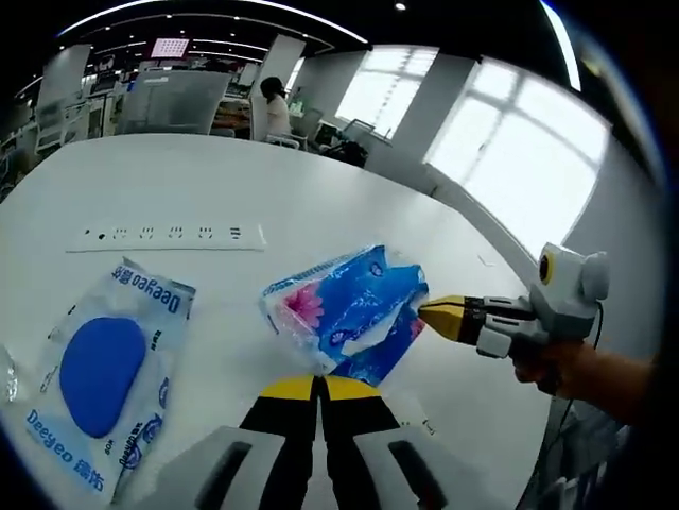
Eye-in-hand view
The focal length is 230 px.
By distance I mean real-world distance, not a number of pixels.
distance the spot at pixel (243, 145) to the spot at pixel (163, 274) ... 53.4 cm
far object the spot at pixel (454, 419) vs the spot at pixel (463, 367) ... the spot at pixel (463, 367)
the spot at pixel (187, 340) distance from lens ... 16.6 cm
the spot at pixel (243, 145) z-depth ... 56.7 cm
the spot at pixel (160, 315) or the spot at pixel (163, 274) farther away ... the spot at pixel (163, 274)
